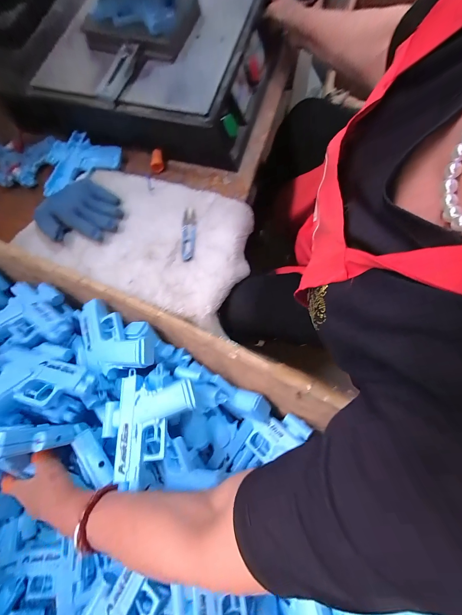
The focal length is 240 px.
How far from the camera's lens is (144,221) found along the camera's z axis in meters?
0.432

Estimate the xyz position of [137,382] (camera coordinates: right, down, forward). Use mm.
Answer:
(-137, 110, 358)

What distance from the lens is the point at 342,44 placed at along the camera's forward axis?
1.284 feet

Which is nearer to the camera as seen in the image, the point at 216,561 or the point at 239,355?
the point at 216,561

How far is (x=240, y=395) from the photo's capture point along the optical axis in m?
0.413

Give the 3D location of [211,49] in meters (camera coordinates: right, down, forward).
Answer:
(-0.035, -0.462, 0.437)

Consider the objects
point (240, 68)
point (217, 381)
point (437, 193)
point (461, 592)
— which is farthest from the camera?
point (240, 68)

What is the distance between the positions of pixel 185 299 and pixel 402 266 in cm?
28.6

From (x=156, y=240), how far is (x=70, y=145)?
27.3 cm

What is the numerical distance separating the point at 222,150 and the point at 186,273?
0.244m

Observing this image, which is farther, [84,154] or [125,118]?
[84,154]

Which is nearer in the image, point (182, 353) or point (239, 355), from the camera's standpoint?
point (239, 355)

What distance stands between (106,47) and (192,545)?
0.725 meters

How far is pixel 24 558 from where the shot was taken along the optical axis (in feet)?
1.320

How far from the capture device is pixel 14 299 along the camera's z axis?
0.413 m

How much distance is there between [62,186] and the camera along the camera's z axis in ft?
1.517

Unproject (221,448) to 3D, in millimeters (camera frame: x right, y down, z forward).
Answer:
(-15, 241, 416)

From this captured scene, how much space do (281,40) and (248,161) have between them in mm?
288

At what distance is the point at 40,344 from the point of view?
1.260 ft

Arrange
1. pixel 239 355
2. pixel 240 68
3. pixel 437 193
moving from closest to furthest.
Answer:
1. pixel 437 193
2. pixel 239 355
3. pixel 240 68

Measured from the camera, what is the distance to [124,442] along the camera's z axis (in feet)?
1.058

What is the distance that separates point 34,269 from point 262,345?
1.369 feet

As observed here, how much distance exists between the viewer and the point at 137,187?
17.84 inches
